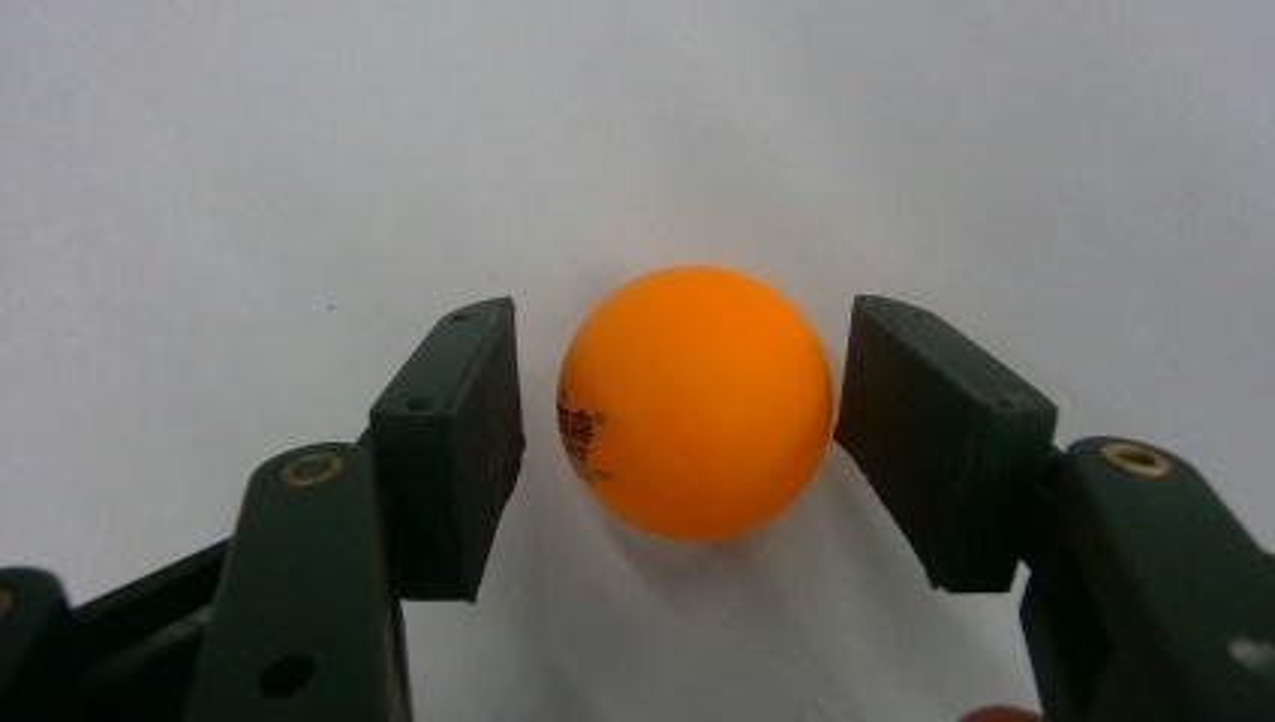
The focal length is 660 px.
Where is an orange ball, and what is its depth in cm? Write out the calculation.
Pixel: (696, 383)
Opposite edges: (557, 404), (831, 404)
Span in pixels = 831 - 557 = 274 px
Real span ≈ 3.6 cm
Distance from the camera = focal length · real span / span in pixels = 660 · 3.6 / 274 = 8.7 cm
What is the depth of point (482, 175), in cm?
12.5
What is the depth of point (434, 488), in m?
0.07
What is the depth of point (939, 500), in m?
0.08
